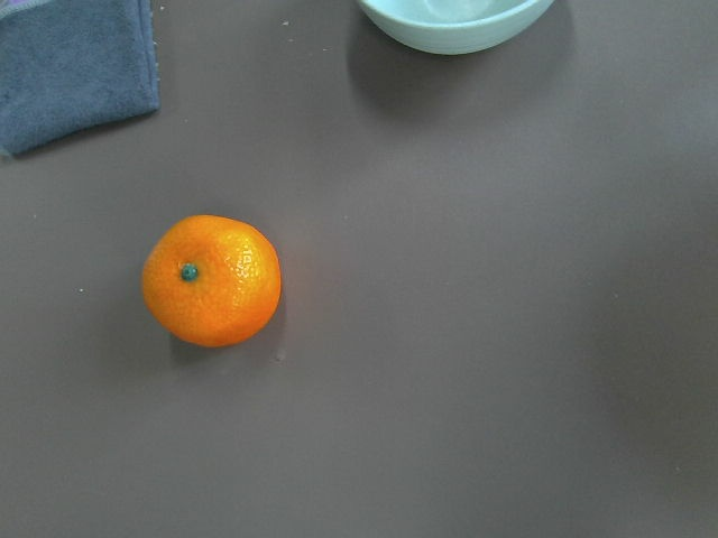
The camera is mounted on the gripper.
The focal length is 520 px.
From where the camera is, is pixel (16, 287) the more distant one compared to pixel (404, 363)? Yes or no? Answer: yes
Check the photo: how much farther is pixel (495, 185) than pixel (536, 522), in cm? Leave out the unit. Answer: 3.9
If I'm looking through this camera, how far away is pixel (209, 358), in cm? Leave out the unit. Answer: 30.7
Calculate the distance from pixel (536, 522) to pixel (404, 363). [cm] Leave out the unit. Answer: 10.1
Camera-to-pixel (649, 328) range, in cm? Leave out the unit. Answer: 26.4
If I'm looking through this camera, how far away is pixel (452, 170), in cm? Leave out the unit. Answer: 30.2
